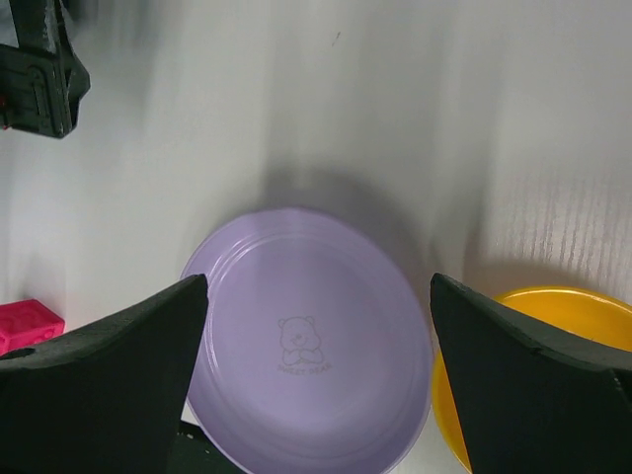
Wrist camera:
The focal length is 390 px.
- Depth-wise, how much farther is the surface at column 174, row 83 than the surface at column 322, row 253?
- 0.050 m
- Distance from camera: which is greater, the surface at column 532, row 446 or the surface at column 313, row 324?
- the surface at column 313, row 324
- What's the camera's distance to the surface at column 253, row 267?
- 0.292 m
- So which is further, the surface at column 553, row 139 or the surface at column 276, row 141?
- the surface at column 276, row 141
